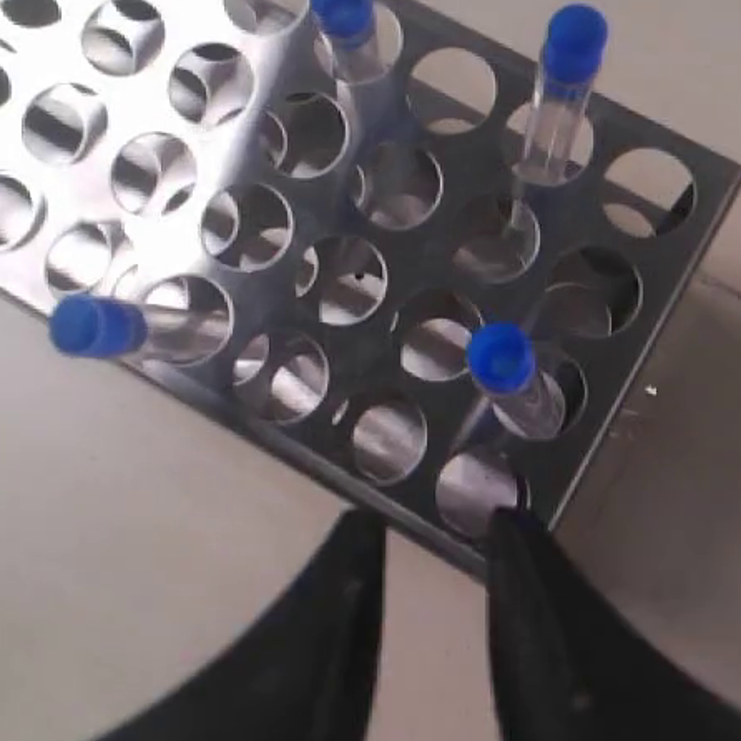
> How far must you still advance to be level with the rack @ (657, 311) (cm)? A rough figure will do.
7
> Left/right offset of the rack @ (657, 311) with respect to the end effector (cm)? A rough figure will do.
right 5
